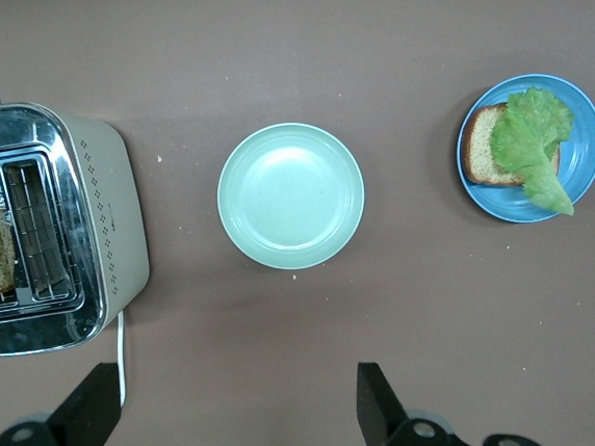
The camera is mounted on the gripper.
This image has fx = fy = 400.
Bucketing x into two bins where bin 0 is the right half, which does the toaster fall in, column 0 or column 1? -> column 1
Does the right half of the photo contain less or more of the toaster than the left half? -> less
